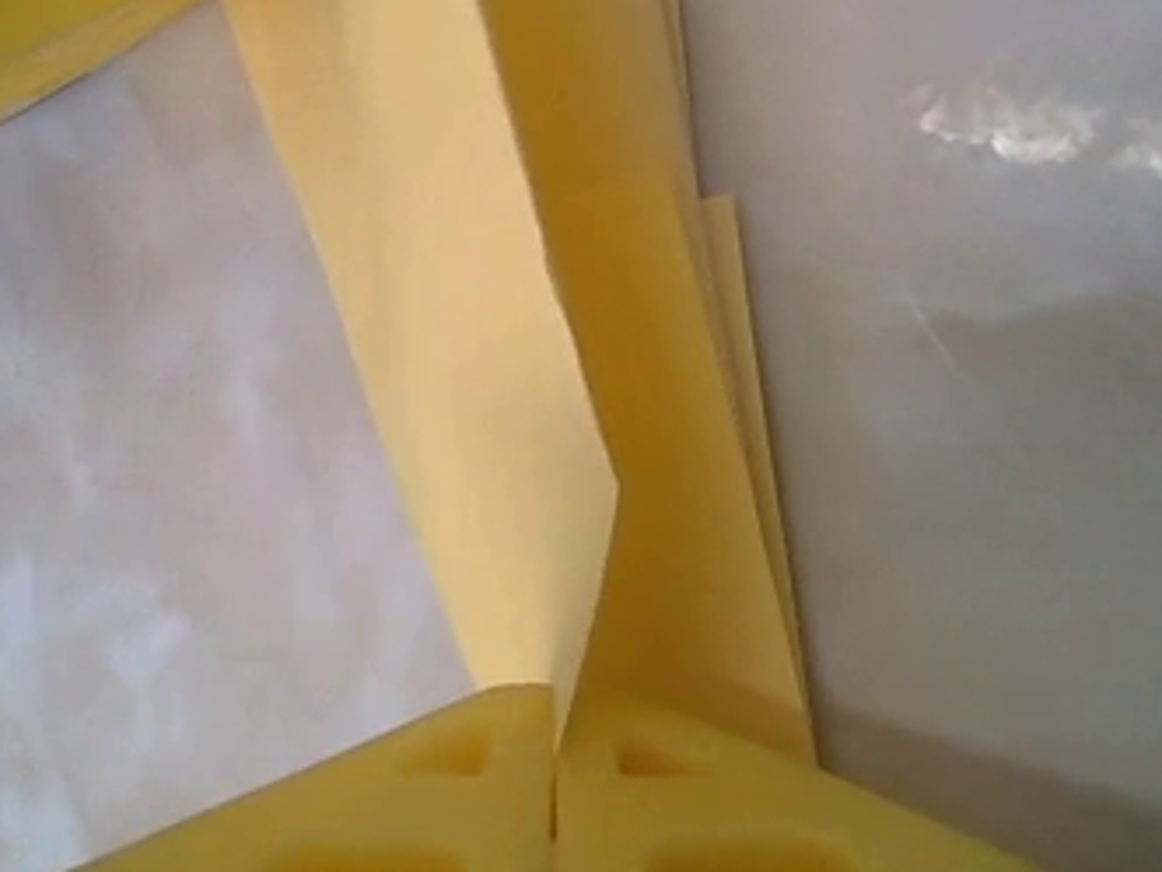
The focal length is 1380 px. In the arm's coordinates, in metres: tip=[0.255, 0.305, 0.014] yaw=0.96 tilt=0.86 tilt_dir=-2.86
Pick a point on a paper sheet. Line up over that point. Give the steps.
Paper sheet: at (463, 64)
Spot straight below the gripper: (610, 738)
Error right in the image ~ -0.005 m
Error up in the image ~ 0.048 m
Image right, in the arm's axes = (cos(yaw), sin(yaw)) = (cos(0.96), sin(0.96)) = (0.574, 0.819)
Image up, in the arm's axes = (-sin(yaw), cos(yaw)) = (-0.819, 0.574)
Move = error right * image right + error up * image up = -0.005 * (0.574, 0.819) + 0.048 * (-0.819, 0.574) = (-0.042, 0.023) m
New position = tip + move = (0.255, 0.305) + (-0.042, 0.023) = (0.213, 0.328) m
Length of the move = sqrt((-0.042)**2 + 0.023**2) = 0.048 m
Lined up before the move (within 0.02 m)? 0.048 >= 0.02, so no
